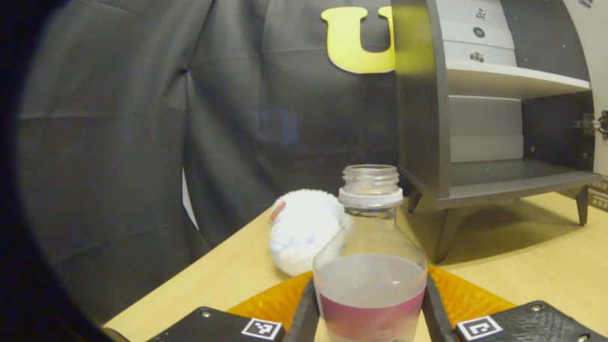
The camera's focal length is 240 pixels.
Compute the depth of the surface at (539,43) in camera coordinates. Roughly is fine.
29 centimetres
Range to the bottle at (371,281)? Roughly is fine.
9 centimetres
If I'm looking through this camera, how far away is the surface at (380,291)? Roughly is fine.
9 centimetres
